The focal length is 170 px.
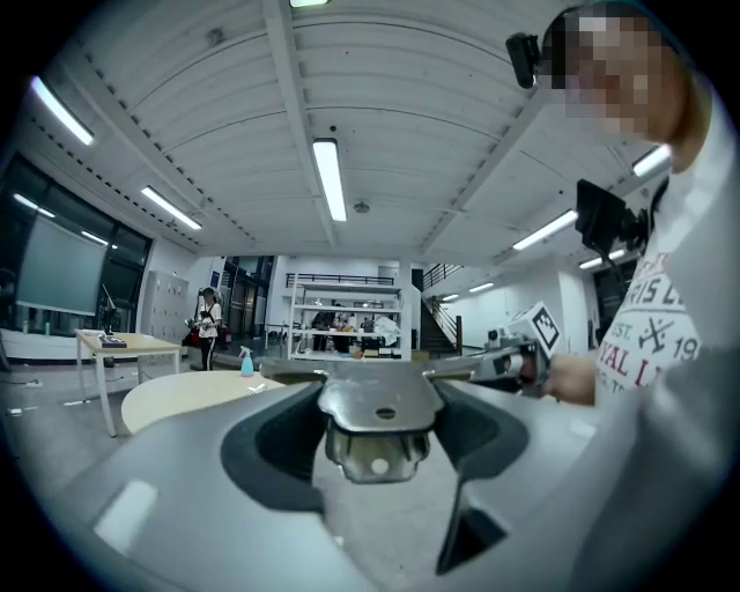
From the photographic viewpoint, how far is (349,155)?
150.6cm

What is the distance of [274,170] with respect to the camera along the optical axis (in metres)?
1.591

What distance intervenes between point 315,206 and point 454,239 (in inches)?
101.10

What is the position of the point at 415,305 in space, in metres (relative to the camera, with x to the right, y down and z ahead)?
(1.284, 0.301, 5.079)

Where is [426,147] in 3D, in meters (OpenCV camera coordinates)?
(0.523, -1.450, 1.358)

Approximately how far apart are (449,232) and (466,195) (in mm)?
1099

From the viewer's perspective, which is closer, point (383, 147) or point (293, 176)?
point (383, 147)

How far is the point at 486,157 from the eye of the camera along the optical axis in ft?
4.373

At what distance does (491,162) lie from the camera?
1288mm

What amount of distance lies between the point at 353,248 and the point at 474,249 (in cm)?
260.8

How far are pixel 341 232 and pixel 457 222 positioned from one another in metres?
2.025

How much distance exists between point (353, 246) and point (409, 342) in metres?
2.199

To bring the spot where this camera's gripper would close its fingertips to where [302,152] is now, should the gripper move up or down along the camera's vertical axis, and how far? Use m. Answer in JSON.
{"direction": "up", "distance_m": 1.354}

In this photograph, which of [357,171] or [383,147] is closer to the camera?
[383,147]

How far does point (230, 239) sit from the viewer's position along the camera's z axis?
119.64 inches

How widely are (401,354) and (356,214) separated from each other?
2382mm

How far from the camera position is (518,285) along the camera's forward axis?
3.966 metres

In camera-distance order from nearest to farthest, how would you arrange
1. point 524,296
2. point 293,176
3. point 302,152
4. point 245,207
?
point 302,152, point 293,176, point 245,207, point 524,296

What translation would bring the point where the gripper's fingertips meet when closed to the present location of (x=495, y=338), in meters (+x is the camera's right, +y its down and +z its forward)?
(0.196, 0.017, 0.140)

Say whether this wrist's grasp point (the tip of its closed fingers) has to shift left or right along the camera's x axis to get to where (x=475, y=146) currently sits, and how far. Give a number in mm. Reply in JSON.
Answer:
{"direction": "right", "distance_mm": 996}

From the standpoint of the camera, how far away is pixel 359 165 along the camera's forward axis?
1.645 meters

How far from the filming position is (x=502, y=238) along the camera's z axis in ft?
9.271

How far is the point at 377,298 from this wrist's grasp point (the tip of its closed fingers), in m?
3.332

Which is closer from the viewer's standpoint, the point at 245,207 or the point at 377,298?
the point at 245,207

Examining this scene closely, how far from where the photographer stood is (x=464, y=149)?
51.35 inches

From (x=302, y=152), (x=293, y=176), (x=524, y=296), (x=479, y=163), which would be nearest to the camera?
(x=302, y=152)

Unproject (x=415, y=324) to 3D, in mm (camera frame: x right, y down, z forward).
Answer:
(1286, 853, 5058)
